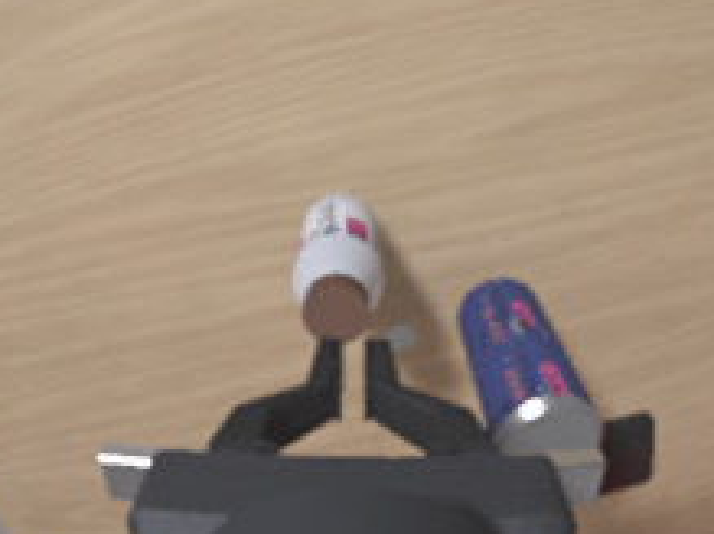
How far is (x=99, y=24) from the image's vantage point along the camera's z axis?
13.24 inches

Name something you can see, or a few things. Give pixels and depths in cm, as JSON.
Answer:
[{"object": "bottle", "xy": [337, 268], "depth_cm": 29.9}, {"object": "can", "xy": [523, 372], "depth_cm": 30.2}]

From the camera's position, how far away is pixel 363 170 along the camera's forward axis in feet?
1.222

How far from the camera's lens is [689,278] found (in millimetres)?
401

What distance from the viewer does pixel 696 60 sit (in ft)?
1.125

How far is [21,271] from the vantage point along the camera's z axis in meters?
0.399

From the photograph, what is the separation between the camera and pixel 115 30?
13.32 inches

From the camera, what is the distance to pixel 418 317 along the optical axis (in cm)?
41.1

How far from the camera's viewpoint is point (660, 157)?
36.8cm
